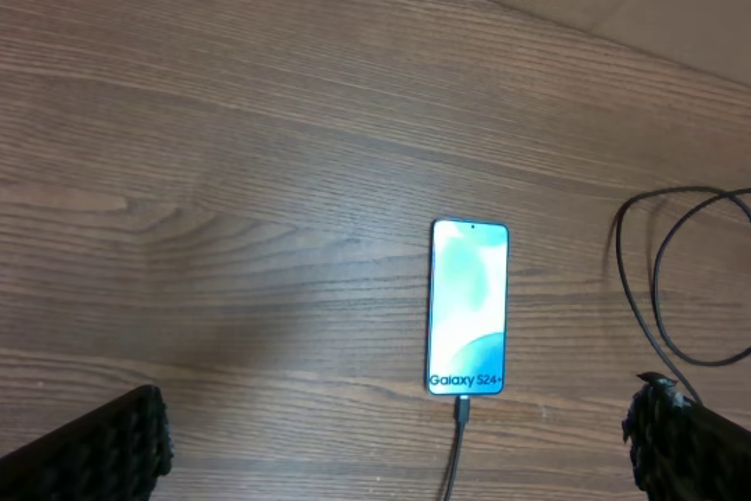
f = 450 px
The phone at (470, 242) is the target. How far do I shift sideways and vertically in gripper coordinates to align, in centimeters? 7.8 cm right, 10.3 cm down
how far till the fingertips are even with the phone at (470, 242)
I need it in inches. 12.1 in
